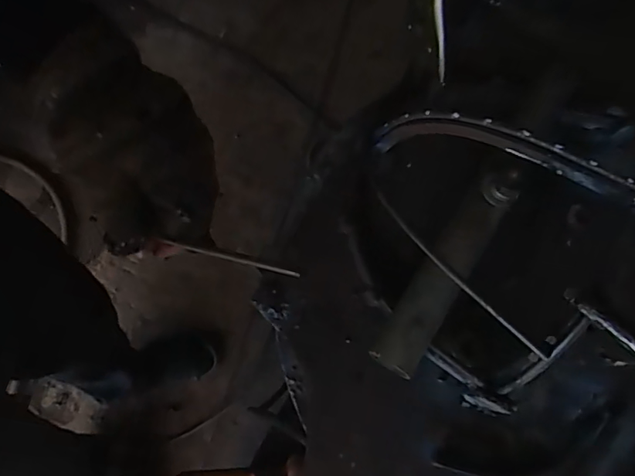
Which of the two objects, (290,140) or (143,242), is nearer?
(143,242)

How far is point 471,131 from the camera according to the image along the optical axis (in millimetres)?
332

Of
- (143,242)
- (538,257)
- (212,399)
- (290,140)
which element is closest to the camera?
(143,242)

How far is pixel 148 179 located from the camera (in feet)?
1.079

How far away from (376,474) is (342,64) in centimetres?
136.2

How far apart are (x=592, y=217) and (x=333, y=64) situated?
1.259 metres

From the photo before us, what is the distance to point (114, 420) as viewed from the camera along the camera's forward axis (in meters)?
1.126

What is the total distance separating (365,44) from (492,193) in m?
1.248

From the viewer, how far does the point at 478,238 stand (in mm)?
374

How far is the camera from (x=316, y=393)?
0.381 metres

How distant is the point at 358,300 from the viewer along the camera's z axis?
0.394 m

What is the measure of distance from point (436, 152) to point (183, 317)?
91.5 centimetres

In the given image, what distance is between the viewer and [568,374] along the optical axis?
388mm

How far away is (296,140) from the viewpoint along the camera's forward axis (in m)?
1.387

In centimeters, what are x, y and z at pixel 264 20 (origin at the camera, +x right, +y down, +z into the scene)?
(-16.1, -66.4, 160.0)

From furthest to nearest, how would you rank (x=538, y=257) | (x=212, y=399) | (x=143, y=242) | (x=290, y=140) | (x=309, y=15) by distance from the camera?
(x=309, y=15) → (x=290, y=140) → (x=212, y=399) → (x=538, y=257) → (x=143, y=242)

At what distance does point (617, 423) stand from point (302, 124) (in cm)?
114.4

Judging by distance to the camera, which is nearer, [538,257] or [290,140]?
[538,257]

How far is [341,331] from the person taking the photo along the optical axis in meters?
0.384

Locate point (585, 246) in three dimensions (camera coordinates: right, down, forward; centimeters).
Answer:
(22.2, 0.7, 42.0)

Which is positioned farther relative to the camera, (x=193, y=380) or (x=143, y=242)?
(x=193, y=380)

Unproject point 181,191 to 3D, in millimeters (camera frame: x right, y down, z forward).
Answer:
(-85, -29, 329)

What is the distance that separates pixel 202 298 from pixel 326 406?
34.36 inches
